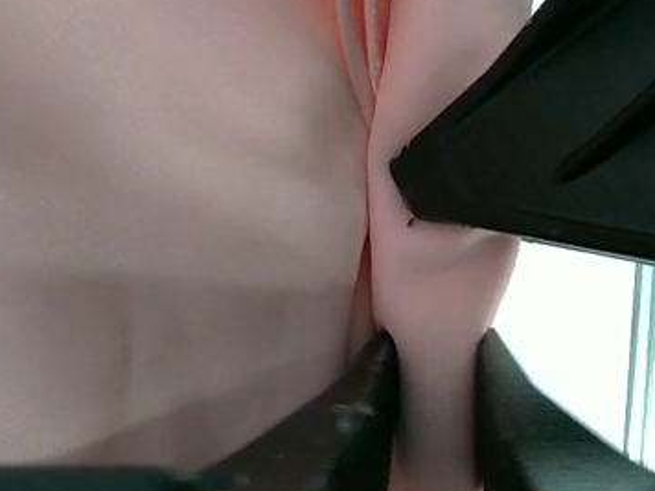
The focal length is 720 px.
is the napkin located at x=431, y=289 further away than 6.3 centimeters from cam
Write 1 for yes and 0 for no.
1
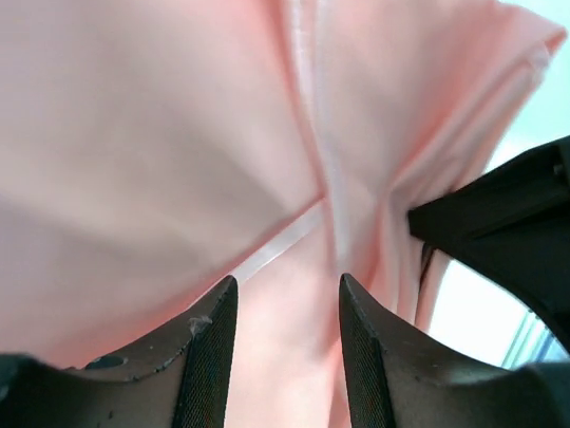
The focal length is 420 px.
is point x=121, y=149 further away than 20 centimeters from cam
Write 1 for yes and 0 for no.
0
